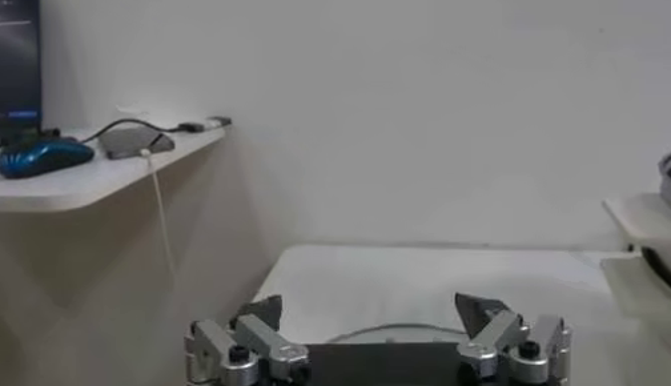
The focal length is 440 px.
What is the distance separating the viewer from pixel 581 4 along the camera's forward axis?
58.2 centimetres

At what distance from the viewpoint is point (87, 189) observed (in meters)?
0.44

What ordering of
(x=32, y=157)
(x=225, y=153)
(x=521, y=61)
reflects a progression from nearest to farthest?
(x=32, y=157) < (x=521, y=61) < (x=225, y=153)

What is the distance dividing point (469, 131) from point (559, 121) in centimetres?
12.8

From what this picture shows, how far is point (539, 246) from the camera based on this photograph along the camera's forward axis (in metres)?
0.69

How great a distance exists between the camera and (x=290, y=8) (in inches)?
26.11

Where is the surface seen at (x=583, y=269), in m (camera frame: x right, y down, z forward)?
(0.357, 0.110, 0.618)

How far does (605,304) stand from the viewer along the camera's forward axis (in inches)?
21.07

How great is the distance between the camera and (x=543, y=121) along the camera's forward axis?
63.6cm

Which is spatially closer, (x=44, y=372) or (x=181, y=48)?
(x=181, y=48)

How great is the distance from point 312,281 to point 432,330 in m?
0.20

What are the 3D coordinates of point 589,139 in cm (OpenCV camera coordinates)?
(37.0, -7.8, 63.1)

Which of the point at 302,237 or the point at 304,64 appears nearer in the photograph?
the point at 304,64

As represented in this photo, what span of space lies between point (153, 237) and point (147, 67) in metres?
0.31

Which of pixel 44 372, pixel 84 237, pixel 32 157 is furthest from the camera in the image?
pixel 44 372

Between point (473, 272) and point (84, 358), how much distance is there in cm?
86.4

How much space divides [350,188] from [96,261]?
54.2 centimetres

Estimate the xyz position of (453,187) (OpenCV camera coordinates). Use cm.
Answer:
(18.7, -0.9, 69.3)

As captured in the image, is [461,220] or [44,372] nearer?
[461,220]

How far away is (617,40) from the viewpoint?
58.6 centimetres

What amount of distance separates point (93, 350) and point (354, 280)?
2.214 feet

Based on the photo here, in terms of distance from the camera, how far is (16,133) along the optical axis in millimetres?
739

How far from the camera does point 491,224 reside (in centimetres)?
69.8
